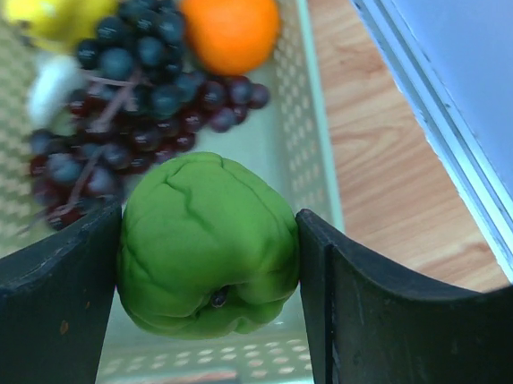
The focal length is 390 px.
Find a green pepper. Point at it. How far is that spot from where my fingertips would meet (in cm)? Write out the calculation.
Where the fingertips would meet: pixel (208, 213), depth ≈ 14.9 cm
Green pepper: pixel (207, 259), depth ≈ 11.1 cm
Forward = object depth - fingertip depth = 11.1 - 14.9 = -3.8 cm
Right of the fingertips ≈ 0.1 cm
Down from the fingertips ≈ 0.9 cm
Distance = √(forward² + right² + down²) = √((-3.8)² + 0.1² + 0.9²) = 3.9 cm
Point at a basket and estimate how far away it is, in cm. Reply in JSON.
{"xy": [278, 142], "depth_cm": 29.8}
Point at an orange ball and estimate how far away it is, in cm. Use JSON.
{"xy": [228, 5], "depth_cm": 25.1}
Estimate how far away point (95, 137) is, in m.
0.246
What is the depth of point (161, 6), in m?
0.245
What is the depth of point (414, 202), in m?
0.300
